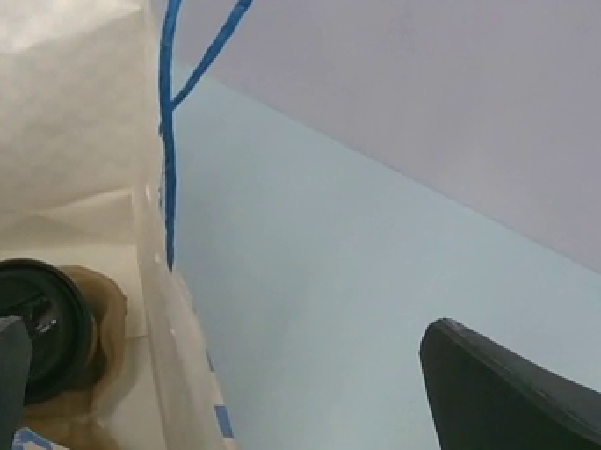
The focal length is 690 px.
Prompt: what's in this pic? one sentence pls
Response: A wrist-camera view into a pale paper bag with blue string handles, holding a cup with a black lid, next to a plain light blue surface.

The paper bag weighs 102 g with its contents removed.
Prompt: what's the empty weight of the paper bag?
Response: 102 g

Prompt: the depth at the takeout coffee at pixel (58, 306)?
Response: ~39.6 cm

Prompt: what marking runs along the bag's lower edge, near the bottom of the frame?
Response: blue and white checks

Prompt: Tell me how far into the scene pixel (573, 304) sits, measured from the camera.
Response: ~63.5 cm

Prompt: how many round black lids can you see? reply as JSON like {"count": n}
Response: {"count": 1}

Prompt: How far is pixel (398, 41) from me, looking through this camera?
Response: ~58.1 cm

